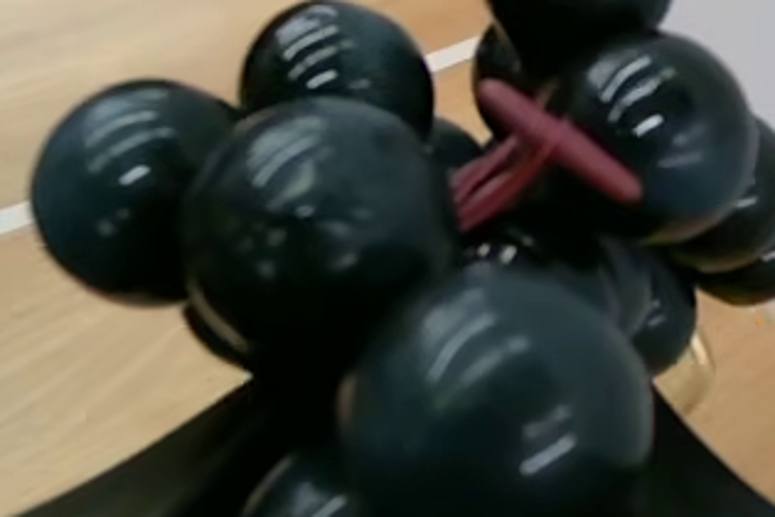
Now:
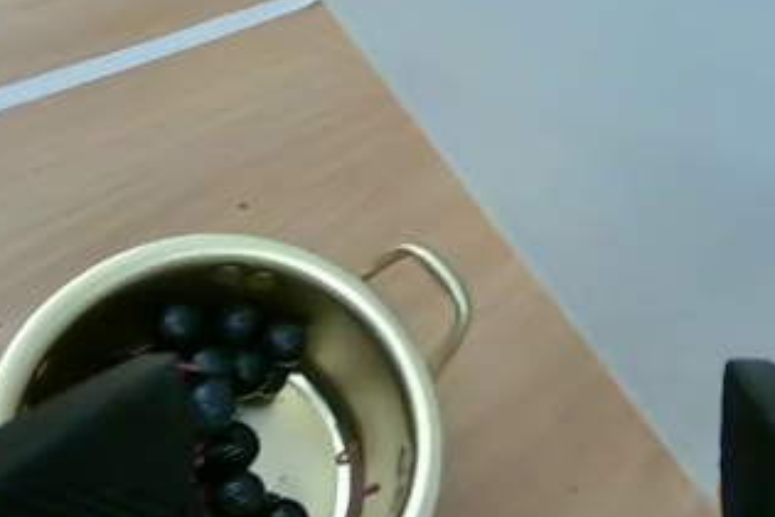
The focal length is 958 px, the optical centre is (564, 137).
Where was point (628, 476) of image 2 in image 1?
out of view
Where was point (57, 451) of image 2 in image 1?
on the gripper
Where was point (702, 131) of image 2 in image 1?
out of view
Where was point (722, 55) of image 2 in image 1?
out of view
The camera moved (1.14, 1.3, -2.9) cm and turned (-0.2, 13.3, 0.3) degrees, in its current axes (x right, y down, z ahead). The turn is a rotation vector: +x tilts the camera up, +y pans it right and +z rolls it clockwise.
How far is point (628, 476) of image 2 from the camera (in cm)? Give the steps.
In image 1: out of view, so can't triangulate
Depth ≈ 49.1 cm
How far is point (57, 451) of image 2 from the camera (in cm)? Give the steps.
In image 1: it moves with the camera, so can't triangulate
Depth ≈ 8.7 cm
